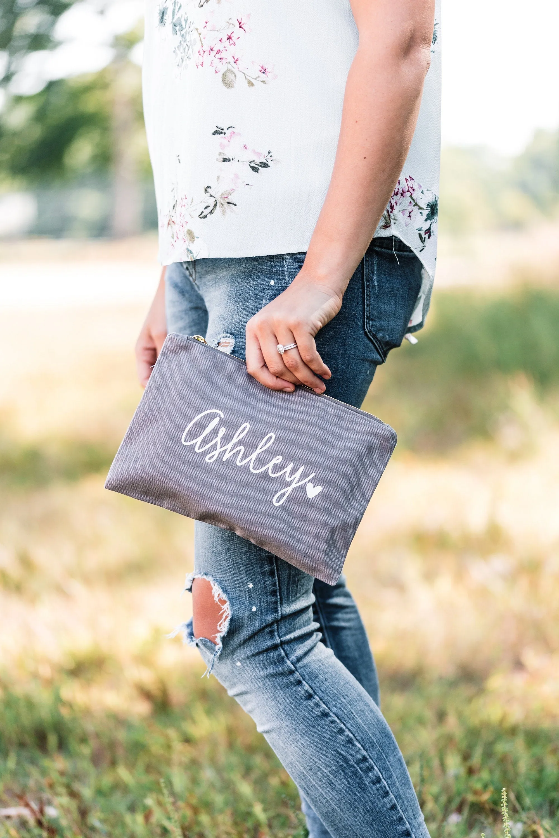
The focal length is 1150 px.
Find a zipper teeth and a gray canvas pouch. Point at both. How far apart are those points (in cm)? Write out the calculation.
Zipper teeth: at (300, 385), depth: about 103.4 cm
Gray canvas pouch: at (253, 457), depth: about 102.0 cm
Offset in the image plane: about 7.8 cm
Depth offset = 103.4 - 102.0 = 1.4 cm
Distance = sqrt(offset in the image plane^2 + depth offset^2) = sqrt(7.8^2 + 1.4^2) = 7.9 cm
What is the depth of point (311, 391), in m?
1.029
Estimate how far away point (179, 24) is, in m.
1.109
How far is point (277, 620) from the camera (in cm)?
106.3
